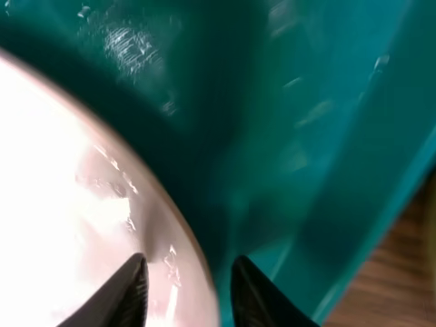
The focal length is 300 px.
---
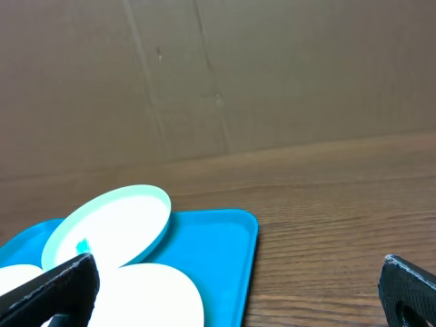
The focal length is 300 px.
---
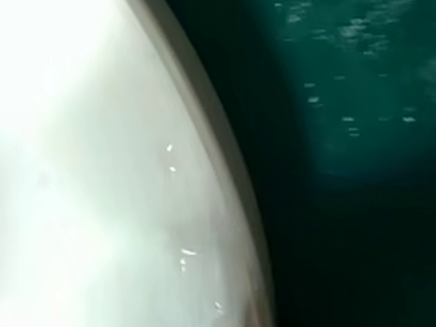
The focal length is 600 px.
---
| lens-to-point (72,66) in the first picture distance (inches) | 3.2 |
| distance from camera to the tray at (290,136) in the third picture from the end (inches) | 3.7 |
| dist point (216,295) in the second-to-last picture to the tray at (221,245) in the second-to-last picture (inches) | 2.9 |
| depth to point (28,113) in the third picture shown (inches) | 4.1 |
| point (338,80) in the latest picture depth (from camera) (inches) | 3.2 |
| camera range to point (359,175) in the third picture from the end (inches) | 3.7 |
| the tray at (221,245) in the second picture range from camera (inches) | 14.8 |
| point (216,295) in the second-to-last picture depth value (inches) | 12.3 |
